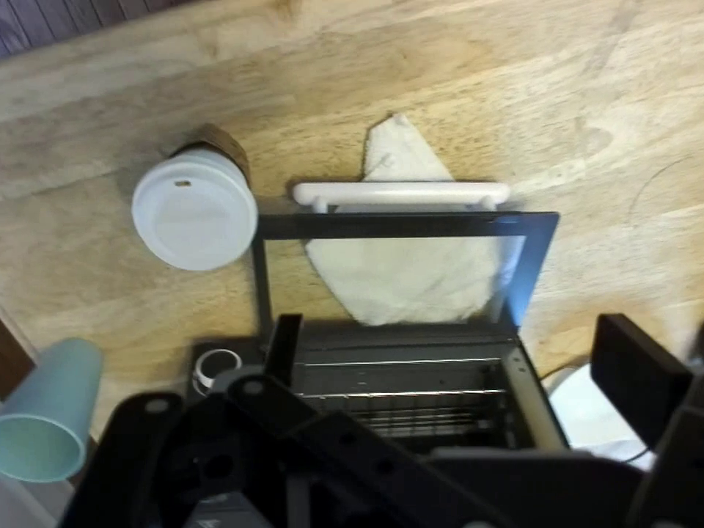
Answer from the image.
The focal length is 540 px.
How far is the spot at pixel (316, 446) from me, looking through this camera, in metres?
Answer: About 0.089 m
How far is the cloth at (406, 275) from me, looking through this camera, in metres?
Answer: About 0.551 m
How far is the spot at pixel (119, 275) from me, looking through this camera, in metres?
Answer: About 0.543 m
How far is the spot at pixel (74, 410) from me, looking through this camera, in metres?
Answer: About 0.497 m
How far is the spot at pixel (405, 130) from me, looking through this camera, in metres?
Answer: About 0.487 m
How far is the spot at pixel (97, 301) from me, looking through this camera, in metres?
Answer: About 0.558 m
